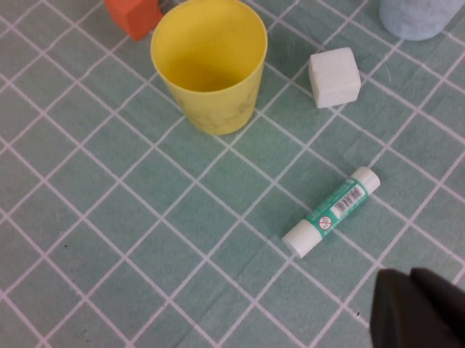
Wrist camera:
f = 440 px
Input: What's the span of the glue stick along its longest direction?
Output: 8.5 cm
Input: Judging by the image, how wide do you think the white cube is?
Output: 3.6 cm
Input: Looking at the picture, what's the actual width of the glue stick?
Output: 1.9 cm
